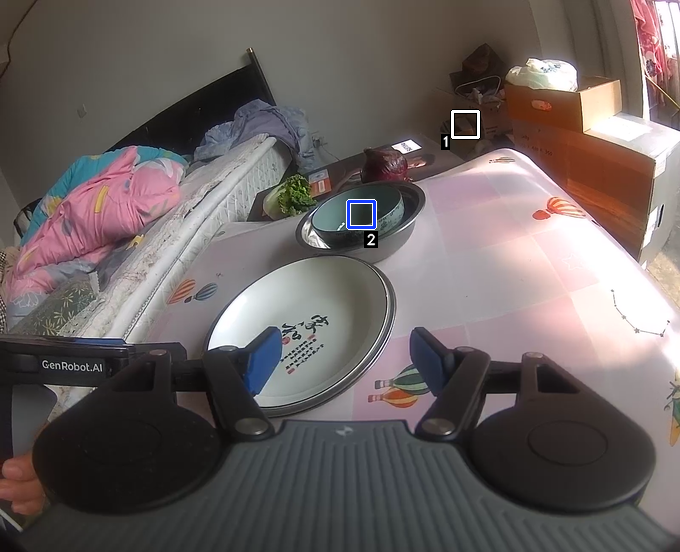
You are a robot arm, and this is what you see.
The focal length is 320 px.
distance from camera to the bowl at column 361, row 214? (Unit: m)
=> 0.416 m.
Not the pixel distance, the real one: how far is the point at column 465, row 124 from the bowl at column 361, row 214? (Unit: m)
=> 1.403 m.
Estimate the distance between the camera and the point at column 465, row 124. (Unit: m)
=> 1.491 m.
